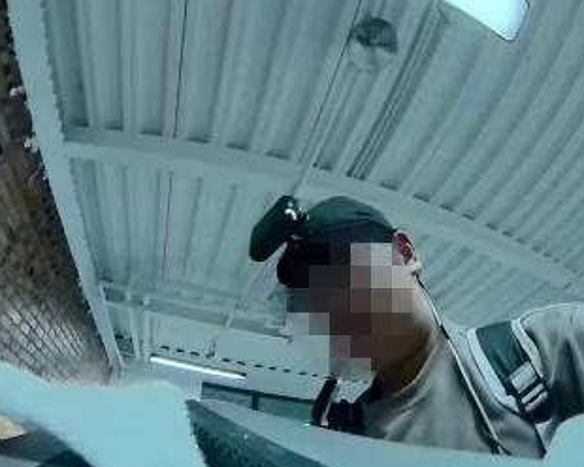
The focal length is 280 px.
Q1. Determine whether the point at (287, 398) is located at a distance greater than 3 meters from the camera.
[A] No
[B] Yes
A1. [B] Yes

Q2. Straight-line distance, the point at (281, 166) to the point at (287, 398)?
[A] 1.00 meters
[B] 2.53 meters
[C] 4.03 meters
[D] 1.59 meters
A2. [C] 4.03 meters

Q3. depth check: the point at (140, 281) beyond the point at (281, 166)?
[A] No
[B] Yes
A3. [B] Yes

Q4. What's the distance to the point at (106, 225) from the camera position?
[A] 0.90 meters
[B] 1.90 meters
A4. [B] 1.90 meters

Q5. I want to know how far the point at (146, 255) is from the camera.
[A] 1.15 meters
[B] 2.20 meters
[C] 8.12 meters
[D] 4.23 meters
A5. [B] 2.20 meters

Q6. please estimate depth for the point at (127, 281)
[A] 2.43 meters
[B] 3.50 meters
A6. [A] 2.43 meters

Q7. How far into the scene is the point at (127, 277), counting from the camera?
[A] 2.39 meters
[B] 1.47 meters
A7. [A] 2.39 meters

